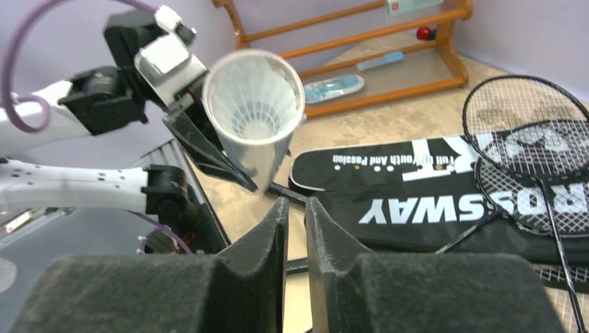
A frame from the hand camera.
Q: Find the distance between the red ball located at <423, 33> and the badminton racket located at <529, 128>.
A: Roughly 37.3 centimetres
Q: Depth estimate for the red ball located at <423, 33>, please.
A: Roughly 77.4 centimetres
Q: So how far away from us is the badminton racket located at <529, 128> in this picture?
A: Roughly 54.7 centimetres
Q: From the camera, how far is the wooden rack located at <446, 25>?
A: Roughly 67.8 centimetres
